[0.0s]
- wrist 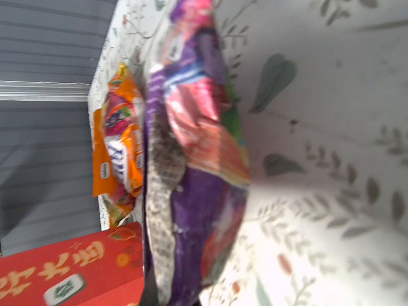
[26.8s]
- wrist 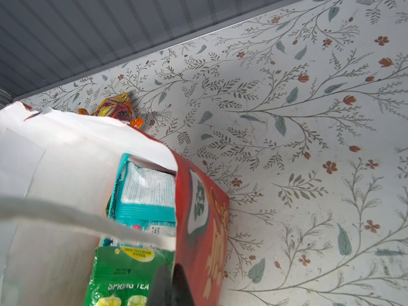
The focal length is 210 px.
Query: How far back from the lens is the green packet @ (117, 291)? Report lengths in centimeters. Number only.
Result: 12.4
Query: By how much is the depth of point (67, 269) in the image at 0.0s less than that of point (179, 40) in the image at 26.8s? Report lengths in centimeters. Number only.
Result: 31.8
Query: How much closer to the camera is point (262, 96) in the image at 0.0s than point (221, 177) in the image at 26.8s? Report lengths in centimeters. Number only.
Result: 24.6
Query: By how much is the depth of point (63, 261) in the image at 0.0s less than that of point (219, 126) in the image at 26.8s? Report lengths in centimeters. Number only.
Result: 18.9
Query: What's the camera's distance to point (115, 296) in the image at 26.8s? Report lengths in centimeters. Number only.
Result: 12.3
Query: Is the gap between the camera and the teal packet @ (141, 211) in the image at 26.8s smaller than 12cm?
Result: nope
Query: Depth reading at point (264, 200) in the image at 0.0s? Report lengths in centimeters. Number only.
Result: 12.6
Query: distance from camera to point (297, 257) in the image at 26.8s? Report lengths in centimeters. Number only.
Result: 30.2
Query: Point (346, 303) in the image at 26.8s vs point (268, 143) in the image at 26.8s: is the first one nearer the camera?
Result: yep
